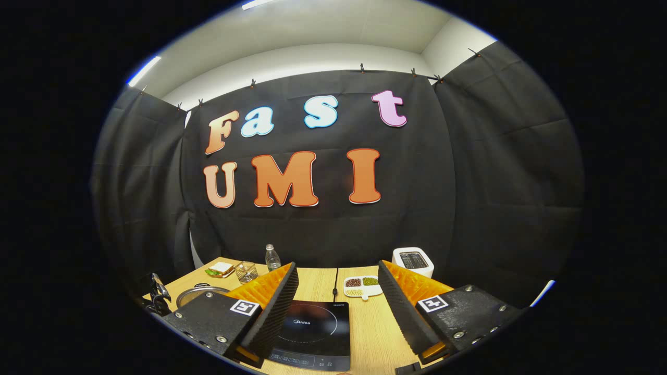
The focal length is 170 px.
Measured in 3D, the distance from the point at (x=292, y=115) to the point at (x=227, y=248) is 40.0in.
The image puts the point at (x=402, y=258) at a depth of 20.8in.
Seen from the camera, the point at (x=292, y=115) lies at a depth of 32.9in.
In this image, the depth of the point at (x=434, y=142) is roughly 31.3in.
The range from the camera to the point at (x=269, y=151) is 33.1in.
